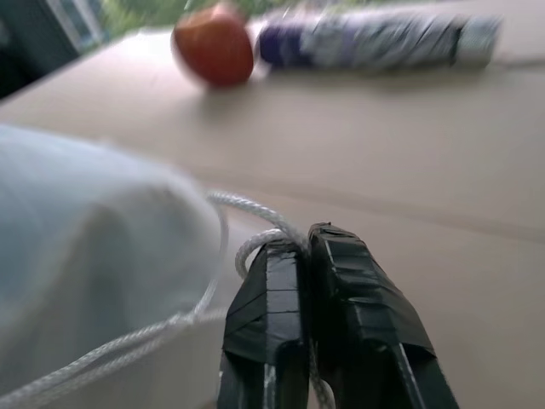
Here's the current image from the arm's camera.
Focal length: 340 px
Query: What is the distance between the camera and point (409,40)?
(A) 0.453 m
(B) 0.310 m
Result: B
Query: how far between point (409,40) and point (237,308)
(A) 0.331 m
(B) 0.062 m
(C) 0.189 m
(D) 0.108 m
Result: A
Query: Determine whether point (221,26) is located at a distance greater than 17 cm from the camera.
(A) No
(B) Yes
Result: B
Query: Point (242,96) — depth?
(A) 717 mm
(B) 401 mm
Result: B
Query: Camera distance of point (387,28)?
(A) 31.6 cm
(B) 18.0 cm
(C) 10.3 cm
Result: A
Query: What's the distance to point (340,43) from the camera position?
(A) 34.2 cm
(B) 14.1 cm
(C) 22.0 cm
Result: A
